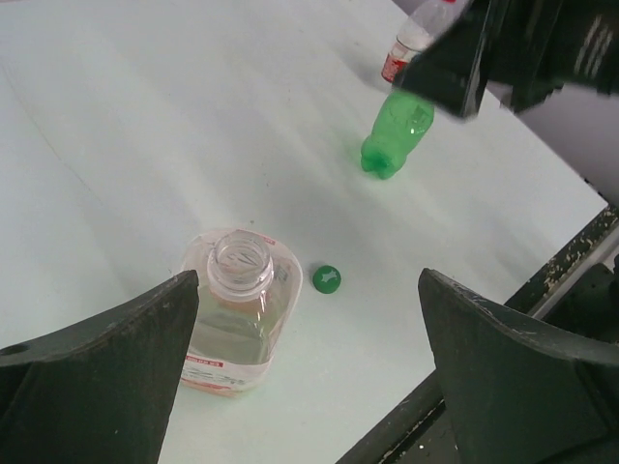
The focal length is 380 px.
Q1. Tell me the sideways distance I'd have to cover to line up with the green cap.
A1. Right 0.7 inches

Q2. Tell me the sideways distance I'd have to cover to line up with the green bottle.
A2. Right 4.2 inches

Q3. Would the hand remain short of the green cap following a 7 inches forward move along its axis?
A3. No

